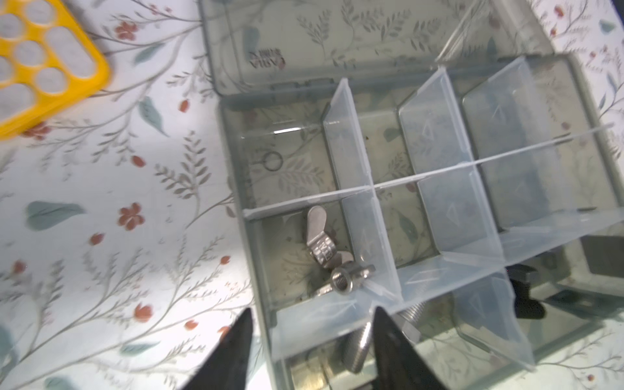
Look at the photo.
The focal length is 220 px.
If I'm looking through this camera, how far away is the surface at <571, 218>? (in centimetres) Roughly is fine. About 15cm
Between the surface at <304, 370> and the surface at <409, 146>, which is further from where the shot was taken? The surface at <409, 146>
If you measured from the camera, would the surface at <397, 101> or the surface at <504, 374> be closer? The surface at <504, 374>
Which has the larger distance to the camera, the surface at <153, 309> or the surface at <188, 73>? The surface at <188, 73>
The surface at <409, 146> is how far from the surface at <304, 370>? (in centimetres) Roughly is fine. About 19cm
